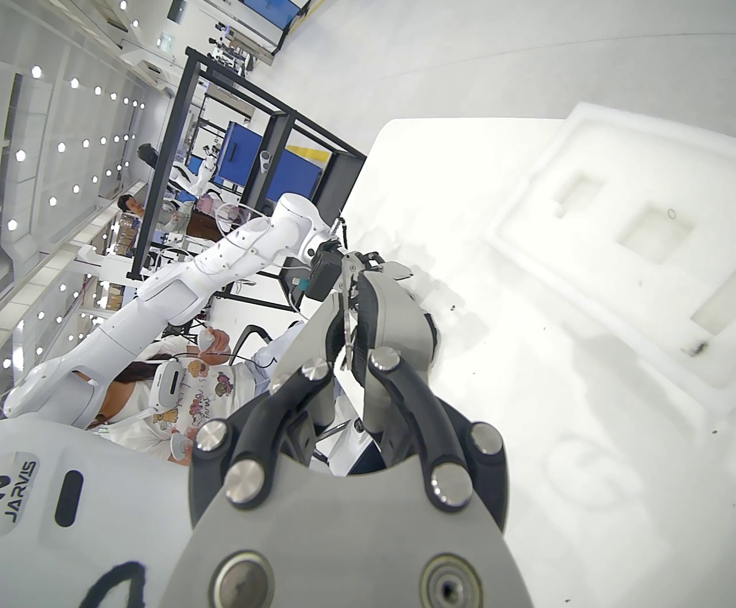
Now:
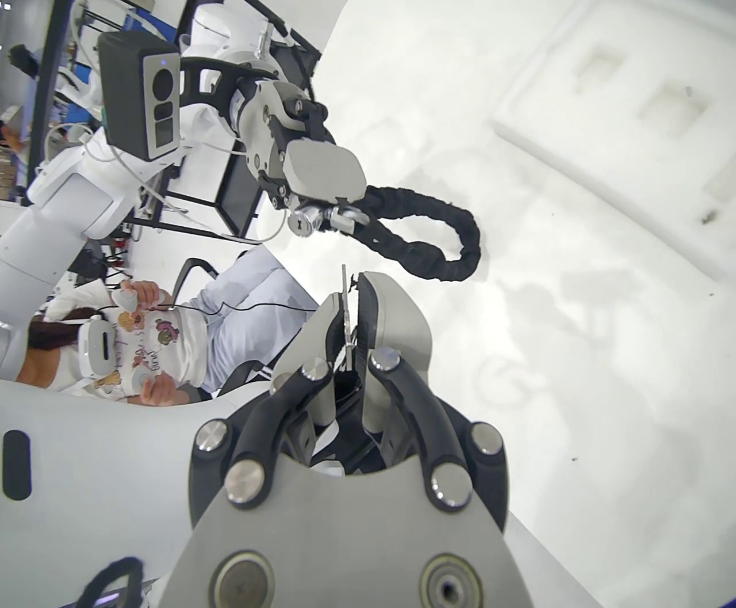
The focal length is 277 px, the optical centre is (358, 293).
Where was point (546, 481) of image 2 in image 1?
out of view
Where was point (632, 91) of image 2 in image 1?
[611, 215]
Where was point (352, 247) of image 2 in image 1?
hidden
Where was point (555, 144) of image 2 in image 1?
[537, 265]
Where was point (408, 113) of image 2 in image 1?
[423, 223]
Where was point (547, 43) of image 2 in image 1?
[531, 172]
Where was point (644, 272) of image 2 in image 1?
[636, 399]
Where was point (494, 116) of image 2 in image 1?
[484, 235]
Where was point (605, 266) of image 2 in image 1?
[595, 387]
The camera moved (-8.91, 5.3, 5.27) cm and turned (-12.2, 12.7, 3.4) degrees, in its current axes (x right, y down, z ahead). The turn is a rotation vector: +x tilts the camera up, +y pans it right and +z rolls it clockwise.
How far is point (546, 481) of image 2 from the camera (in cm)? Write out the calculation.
Same point in image 1: out of view, so can't triangulate
Depth by eye ≈ 32.6 cm
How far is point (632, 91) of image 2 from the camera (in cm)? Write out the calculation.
Same point in image 1: (611, 215)
Lens distortion: too large to triangulate
Depth by eye ≈ 25.6 cm
